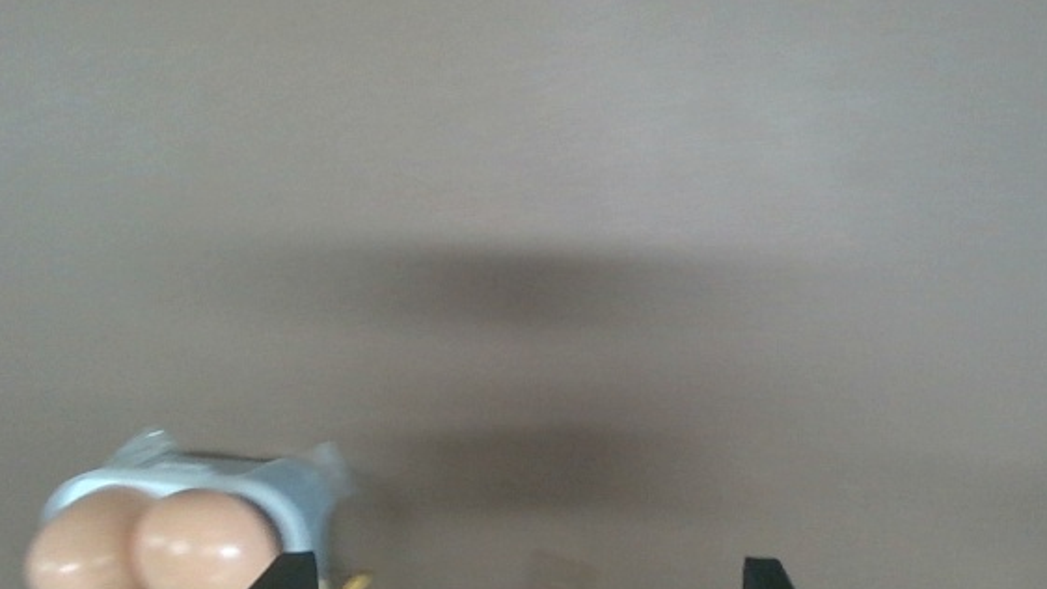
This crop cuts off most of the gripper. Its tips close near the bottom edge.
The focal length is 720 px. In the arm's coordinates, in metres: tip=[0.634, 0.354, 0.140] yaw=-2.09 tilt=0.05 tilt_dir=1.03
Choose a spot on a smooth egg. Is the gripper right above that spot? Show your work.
Smooth egg: pixel (79, 560)
Spot straight below the gripper: (575, 416)
Gap right in the picture ≈ -0.181 m
Gap up in the picture ≈ -0.040 m
Picture right, in the arm's axes = (cos(yaw), sin(yaw)) = (cos(-2.09), sin(-2.09)) = (-0.496, -0.868)
Picture up, in the arm's axes = (-sin(yaw), cos(yaw)) = (0.868, -0.496)
Move = gap right × picture right + gap up × picture up = -0.181 × (-0.496, -0.868) + (-0.040) × (0.868, -0.496) = (0.055, 0.177) m
New position = tip + move = (0.634, 0.354) + (0.055, 0.177) = (0.689, 0.531) m
Distance to move = √(0.055² + 0.177²) = 0.185 m
Lined up (within 0.02 m)? 0.185 ≥ 0.02, so no
